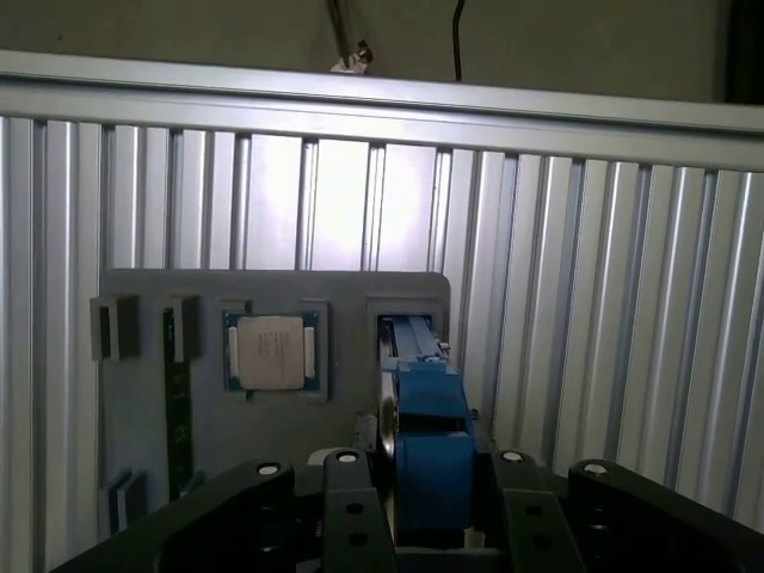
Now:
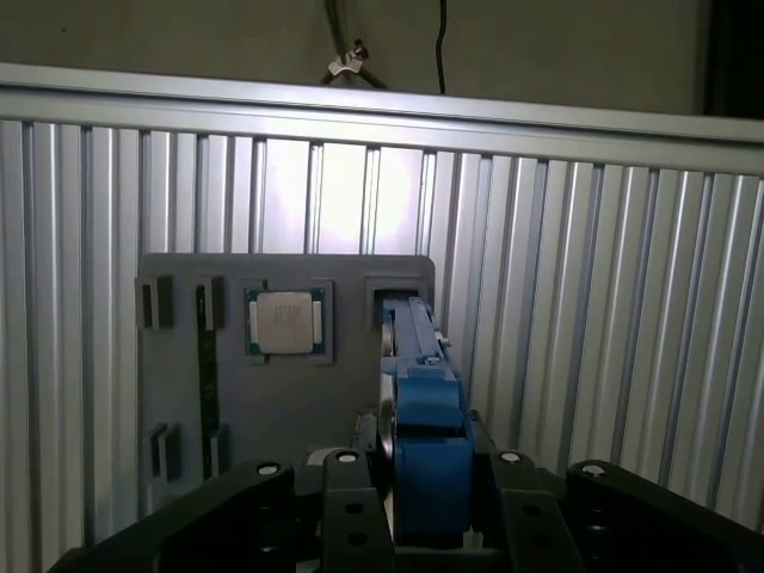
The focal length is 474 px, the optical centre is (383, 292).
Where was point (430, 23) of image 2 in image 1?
[437, 28]
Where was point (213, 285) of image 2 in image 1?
[183, 308]
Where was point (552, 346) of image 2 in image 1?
[588, 380]
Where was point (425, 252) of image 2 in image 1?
[439, 268]
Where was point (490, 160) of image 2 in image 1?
[515, 160]
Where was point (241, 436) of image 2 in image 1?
hidden
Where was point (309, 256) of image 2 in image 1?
[301, 272]
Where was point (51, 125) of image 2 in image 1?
[2, 119]
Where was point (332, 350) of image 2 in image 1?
[327, 385]
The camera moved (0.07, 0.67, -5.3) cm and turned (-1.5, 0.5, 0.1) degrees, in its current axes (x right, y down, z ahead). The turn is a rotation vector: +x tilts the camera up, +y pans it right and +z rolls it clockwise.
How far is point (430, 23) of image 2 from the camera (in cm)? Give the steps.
Match in image 1: (437, 28)
Lens distortion: small
Without the rotation = (437, 28) rotated by (1.5, -0.5, -0.1) degrees = (433, 12)
Parallax in y = 12 - 23 = -11 px
Pixels from centre = 12 - 292 = -280 px
Depth = (focal length · move down - pixels from centre · move ahead) / parallax = (474 · 0.67 - (-280) · (-5.3)) / (-11) = (317.58 - 1484) / (-11) = -1166.42 / (-11) = 106.0 cm
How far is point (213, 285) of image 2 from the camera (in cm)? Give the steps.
Match in image 1: (183, 308)
Lens distortion: small
Without the rotation = (183, 308) rotated by (1.5, -0.5, -0.1) degrees = (178, 296)
Parallax in x = 178 - 213 = -35 px
Pixels from centre = 178 - 383 = -205 px
Depth = (focal length · move right - pixels from centre · move ahead) / parallax = (474 · 0.07 - (-205) · (-5.3)) / (-35) = (33.18 - 1086.5) / (-35) = -1053.32 / (-35) = 30.1 cm
